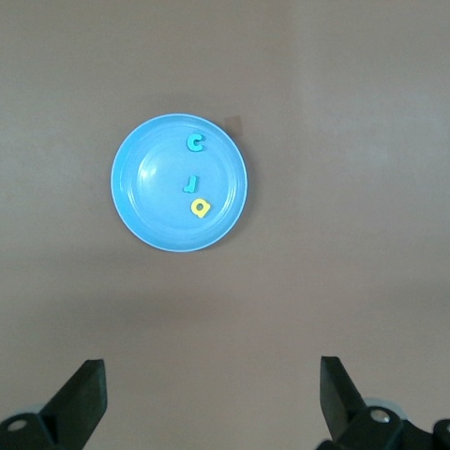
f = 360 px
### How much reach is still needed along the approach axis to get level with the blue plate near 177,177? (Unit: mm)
388 mm

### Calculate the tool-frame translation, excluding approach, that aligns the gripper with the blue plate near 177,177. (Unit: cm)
8.1 cm to the left and 10.5 cm up

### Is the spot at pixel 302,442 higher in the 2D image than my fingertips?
no

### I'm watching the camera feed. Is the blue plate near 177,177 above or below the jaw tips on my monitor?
above

